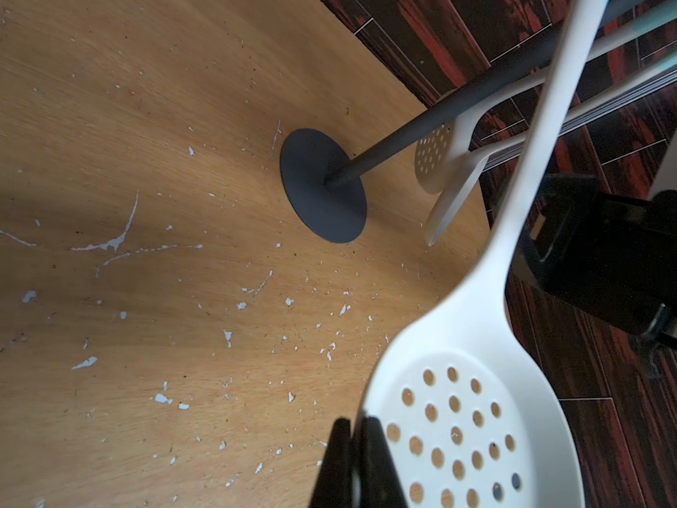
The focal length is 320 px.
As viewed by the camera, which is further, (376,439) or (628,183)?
(628,183)

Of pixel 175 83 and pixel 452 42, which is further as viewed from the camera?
pixel 452 42

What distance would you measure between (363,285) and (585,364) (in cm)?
57.7

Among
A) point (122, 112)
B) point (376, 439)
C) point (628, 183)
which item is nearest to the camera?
point (376, 439)

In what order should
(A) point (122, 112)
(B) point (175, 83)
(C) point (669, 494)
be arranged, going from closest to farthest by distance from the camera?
(A) point (122, 112), (B) point (175, 83), (C) point (669, 494)

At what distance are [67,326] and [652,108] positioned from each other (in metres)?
0.99

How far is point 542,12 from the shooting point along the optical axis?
0.54 metres

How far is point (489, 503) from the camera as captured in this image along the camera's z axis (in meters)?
0.11

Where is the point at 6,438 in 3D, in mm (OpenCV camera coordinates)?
(-164, 85, 169)

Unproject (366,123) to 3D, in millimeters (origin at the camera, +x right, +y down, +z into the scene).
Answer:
(46, -193, 510)

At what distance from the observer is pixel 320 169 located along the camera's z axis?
15.45 inches

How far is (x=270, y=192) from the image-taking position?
0.33 metres

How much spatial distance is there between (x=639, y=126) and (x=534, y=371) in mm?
841

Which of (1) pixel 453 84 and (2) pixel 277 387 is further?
(1) pixel 453 84

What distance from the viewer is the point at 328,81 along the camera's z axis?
1.526 ft

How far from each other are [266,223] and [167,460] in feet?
0.62

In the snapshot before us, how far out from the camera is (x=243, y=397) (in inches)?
10.17

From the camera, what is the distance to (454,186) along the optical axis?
30.1cm

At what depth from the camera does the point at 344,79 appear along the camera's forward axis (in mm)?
496

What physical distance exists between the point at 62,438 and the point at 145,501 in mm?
59

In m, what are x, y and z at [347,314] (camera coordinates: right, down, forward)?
(0.011, 0.063, 0.367)

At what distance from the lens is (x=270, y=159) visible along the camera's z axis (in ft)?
1.14

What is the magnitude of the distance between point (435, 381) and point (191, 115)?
29.1cm
